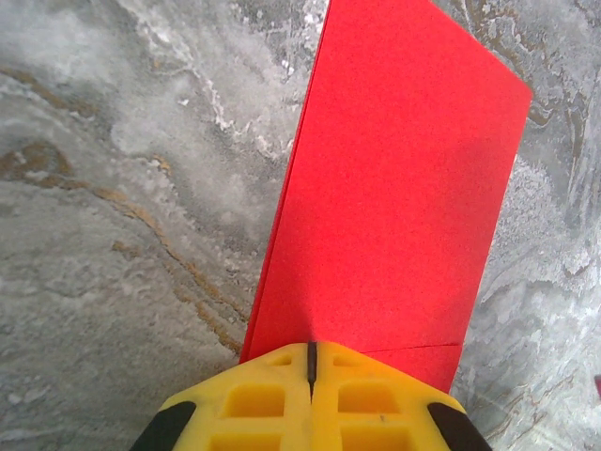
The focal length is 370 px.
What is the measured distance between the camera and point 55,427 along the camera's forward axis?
6.3 cm

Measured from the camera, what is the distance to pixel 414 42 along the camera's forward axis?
97 mm

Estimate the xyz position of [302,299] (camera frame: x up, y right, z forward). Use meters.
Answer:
(-0.018, -0.001, 0.090)

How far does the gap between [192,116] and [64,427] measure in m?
0.06

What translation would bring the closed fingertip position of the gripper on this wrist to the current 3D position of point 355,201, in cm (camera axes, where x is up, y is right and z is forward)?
(4.1, 1.2, 0.2)

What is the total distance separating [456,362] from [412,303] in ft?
0.15

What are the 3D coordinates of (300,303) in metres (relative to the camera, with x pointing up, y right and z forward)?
(-0.019, -0.001, 0.090)

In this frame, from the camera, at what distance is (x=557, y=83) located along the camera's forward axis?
150 mm

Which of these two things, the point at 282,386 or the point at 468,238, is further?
the point at 468,238

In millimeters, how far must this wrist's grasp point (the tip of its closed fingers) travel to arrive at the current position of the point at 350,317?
17

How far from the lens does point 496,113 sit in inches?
4.97

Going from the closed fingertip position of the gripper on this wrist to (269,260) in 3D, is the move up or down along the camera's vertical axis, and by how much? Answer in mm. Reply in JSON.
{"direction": "up", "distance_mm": 27}

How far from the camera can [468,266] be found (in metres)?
0.13

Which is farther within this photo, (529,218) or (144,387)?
(529,218)

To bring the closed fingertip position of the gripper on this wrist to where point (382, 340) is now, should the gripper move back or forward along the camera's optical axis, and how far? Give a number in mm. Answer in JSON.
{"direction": "forward", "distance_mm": 18}

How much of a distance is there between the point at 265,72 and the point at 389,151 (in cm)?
4.1

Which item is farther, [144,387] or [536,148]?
[536,148]

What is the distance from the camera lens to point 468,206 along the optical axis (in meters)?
0.13

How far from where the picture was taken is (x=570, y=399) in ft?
0.80

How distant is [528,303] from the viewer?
6.81 inches

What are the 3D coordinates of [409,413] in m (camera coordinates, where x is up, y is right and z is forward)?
(-0.031, 0.017, 0.060)

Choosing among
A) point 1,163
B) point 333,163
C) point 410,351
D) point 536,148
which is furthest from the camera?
point 536,148

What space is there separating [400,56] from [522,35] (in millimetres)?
65

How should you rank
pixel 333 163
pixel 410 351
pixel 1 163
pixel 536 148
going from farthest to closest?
pixel 536 148, pixel 410 351, pixel 333 163, pixel 1 163

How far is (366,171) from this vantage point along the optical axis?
95mm

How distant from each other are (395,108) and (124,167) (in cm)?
6.8
